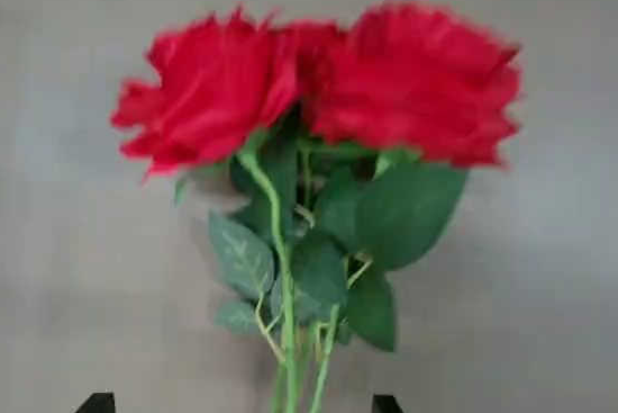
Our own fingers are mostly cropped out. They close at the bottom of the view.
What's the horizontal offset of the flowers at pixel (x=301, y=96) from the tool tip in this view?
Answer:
22mm right
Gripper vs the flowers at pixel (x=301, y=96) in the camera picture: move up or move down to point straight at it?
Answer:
Up
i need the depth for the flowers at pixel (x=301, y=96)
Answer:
194mm
